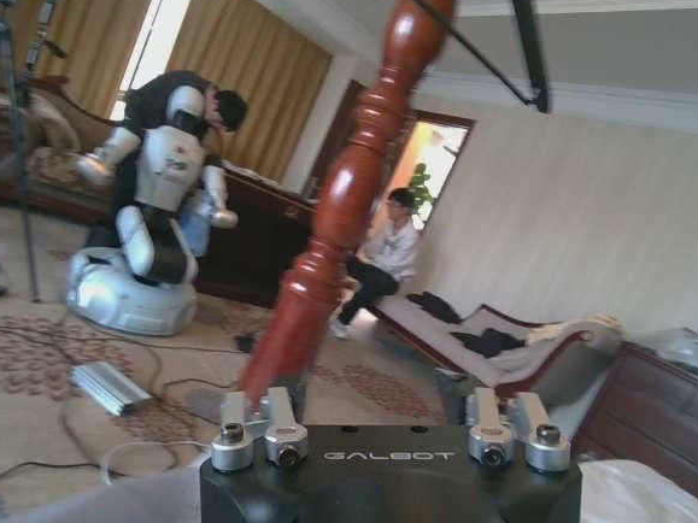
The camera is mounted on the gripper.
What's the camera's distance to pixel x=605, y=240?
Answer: 334.0 centimeters.
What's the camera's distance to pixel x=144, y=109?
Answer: 239.2 centimeters.
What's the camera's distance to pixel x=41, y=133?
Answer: 311.2 centimeters.
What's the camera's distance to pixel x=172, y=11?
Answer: 444.5 centimeters.
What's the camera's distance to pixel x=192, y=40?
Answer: 463.1 centimeters.
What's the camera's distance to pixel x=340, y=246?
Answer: 63.5 centimeters.
